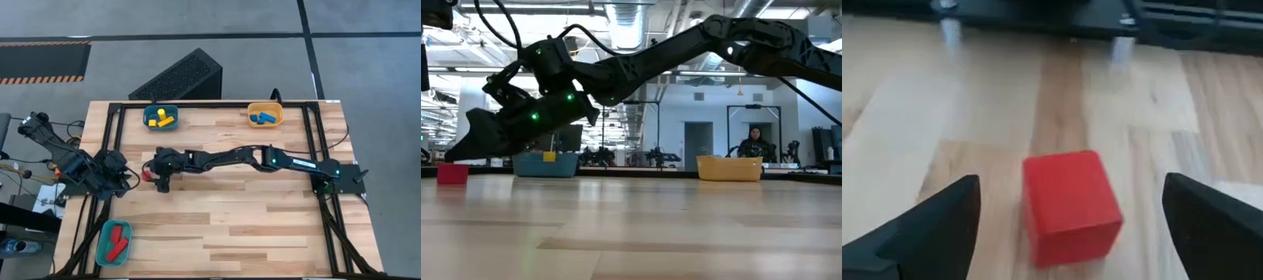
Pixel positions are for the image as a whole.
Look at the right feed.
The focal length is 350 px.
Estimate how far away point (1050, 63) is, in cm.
20.7
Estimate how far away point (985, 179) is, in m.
0.15
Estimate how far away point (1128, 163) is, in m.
0.16
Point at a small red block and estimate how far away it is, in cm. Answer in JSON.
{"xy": [1070, 207], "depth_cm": 11.4}
